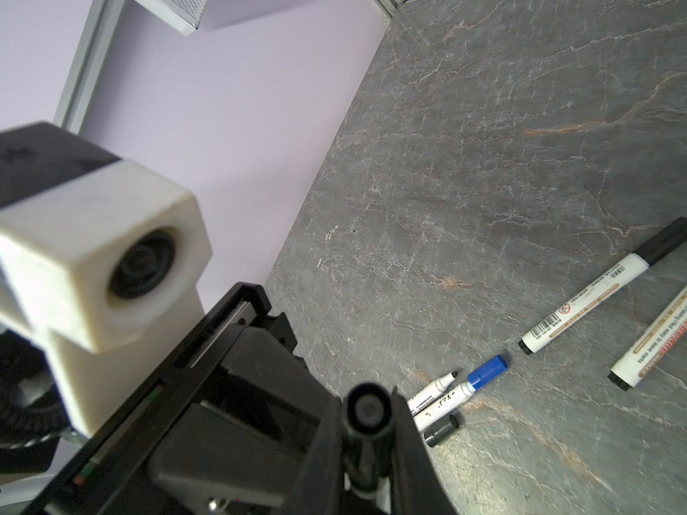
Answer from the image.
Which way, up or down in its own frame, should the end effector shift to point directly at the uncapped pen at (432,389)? down
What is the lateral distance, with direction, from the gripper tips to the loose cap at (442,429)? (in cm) right 7.4 centimeters
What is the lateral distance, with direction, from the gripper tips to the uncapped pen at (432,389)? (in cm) right 6.9 centimeters
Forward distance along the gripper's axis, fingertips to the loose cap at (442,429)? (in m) 0.107 meters
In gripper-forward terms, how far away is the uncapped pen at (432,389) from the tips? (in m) 0.135 meters
